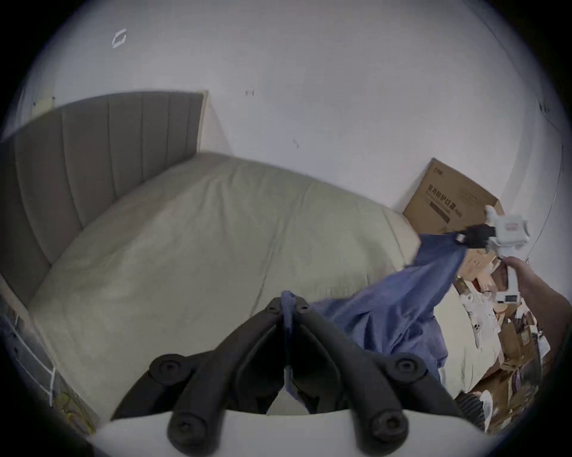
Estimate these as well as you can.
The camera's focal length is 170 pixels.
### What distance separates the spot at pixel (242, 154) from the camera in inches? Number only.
37.2

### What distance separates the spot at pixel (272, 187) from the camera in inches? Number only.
28.0

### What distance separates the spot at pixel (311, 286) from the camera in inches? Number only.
14.6

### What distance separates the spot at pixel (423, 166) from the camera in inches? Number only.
34.6

